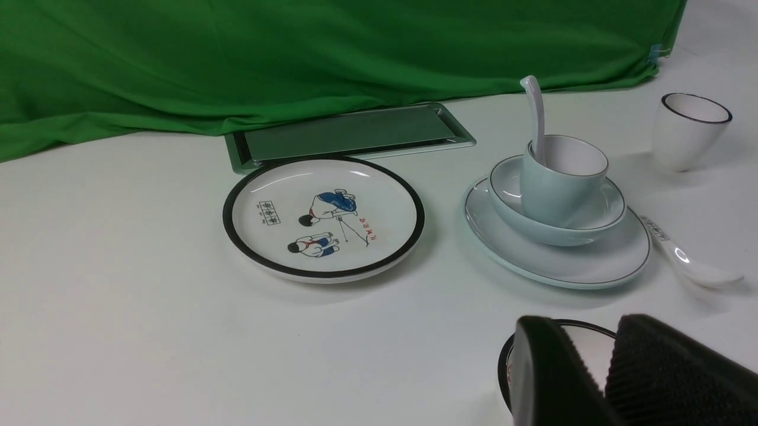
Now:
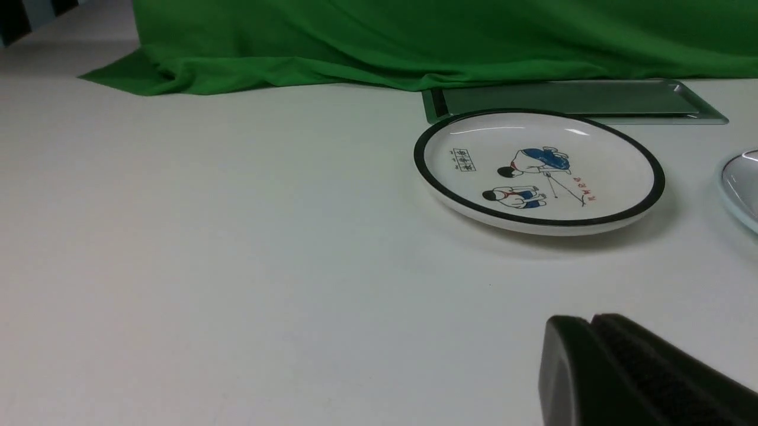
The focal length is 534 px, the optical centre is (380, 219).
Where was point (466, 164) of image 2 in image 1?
[272, 217]
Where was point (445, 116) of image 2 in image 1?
[247, 167]
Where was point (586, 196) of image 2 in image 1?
[369, 236]
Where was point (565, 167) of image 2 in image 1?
[352, 208]
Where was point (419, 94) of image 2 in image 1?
[222, 138]
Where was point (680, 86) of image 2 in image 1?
[441, 109]
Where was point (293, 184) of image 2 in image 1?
[110, 263]
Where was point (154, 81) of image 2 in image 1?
out of view
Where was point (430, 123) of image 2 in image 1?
[234, 173]
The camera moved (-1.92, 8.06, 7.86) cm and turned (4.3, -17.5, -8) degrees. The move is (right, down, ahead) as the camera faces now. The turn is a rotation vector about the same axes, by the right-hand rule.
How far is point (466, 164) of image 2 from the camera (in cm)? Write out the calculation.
Match in image 1: (272, 217)
Lens distortion: small
With the camera's turn undone = (272, 217) rotated by (-4.3, 17.5, 8) degrees = (435, 254)
Parallax in y = 254 − 164 = 90 px
Pixels from centre = 254 − 219 = 35 px
Depth = (focal length × move down − pixels from centre × move ahead) ÷ parallax = (534 × 8.06 − 35 × 7.86) ÷ 90 = (4304.04 − 275.1) ÷ 90 = 4028.94 ÷ 90 = 44.8 cm
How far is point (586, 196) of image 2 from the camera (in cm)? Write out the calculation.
Match in image 1: (369, 236)
Lens distortion: small
With the camera's turn undone = (369, 236) rotated by (-4.3, 17.5, 8) degrees = (531, 288)
Parallax in y = 288 − 196 = 92 px
Pixels from centre = 288 − 219 = 69 px
Depth = (focal length × move down − pixels from centre × move ahead) ÷ parallax = (534 × 8.06 − 69 × 7.86) ÷ 92 = (4304.04 − 542.34) ÷ 92 = 3761.7 ÷ 92 = 40.9 cm
